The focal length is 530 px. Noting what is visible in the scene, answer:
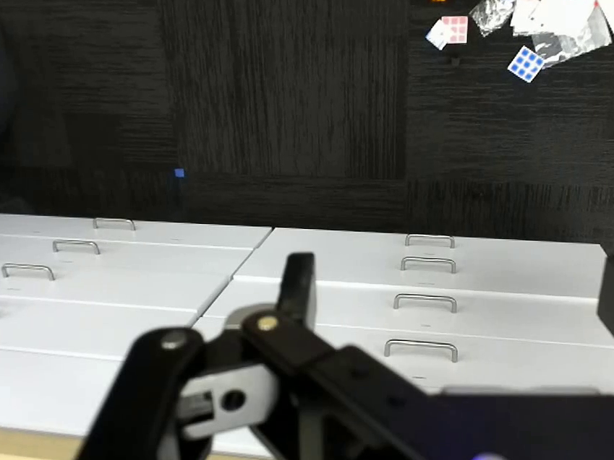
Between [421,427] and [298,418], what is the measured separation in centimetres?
3.1

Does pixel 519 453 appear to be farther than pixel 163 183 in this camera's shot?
No

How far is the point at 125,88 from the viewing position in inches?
56.95

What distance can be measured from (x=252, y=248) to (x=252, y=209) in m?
0.277

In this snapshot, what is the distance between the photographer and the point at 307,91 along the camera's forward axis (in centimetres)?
132.7

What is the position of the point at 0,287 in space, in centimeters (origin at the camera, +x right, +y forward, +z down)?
(-59.2, 110.2, 11.1)

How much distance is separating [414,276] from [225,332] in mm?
963

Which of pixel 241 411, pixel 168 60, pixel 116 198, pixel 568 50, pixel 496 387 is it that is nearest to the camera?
pixel 241 411

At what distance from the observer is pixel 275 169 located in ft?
4.682

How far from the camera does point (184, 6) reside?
1325 millimetres

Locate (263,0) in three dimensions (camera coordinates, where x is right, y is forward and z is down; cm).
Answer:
(-10.1, 127.1, -54.8)

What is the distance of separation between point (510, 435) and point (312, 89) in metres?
1.297

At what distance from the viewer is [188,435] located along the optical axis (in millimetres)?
112

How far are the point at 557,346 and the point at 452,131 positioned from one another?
2.068ft

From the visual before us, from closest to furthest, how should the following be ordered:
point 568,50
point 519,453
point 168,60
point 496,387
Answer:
1. point 519,453
2. point 496,387
3. point 568,50
4. point 168,60

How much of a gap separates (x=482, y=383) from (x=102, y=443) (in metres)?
0.736

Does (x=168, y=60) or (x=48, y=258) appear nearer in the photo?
(x=48, y=258)

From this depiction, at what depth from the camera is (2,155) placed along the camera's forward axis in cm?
161.9

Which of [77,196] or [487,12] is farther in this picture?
[77,196]

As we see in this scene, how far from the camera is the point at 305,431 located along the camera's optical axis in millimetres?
99

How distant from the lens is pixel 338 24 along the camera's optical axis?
4.093 feet

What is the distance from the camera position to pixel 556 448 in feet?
0.265

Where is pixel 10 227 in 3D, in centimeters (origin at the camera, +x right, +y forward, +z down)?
(-75.0, 143.9, -0.8)
